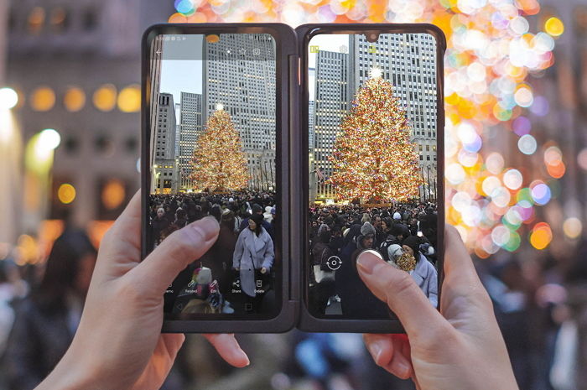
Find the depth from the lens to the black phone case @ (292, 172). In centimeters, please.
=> 31.1
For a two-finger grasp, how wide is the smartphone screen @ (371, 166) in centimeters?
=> 7.1
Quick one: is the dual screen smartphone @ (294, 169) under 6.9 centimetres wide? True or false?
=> False
